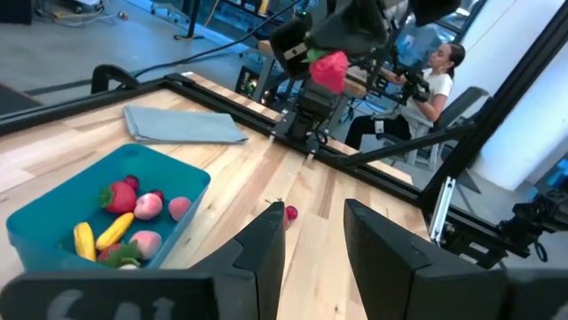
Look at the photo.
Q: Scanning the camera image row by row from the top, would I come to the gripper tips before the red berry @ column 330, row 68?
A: no
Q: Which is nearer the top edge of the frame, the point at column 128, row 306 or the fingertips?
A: the fingertips
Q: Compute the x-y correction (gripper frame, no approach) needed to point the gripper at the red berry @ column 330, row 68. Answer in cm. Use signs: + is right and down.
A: +2.5, -4.7
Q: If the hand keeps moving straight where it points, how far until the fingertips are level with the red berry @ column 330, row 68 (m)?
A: 0.147
